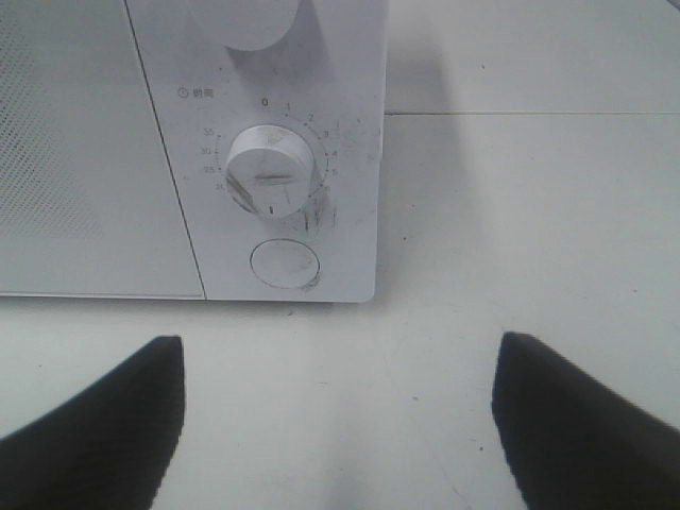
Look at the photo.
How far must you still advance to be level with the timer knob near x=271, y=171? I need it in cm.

approx. 11.0 cm

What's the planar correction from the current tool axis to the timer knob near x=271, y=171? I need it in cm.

2.6 cm left, 2.0 cm up

